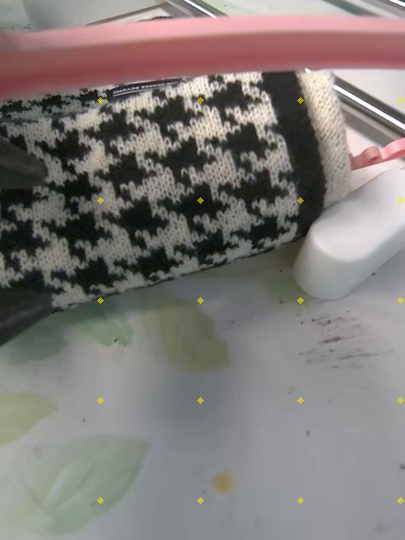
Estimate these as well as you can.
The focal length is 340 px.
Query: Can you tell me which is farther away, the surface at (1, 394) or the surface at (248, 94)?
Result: surface at (1, 394)
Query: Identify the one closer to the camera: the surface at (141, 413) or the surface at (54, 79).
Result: surface at (54, 79)
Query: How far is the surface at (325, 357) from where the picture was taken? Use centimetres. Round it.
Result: 18
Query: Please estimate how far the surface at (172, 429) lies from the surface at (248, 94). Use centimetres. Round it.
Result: 15
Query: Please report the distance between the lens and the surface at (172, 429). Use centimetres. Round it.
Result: 17
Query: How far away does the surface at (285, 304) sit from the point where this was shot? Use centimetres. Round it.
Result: 19
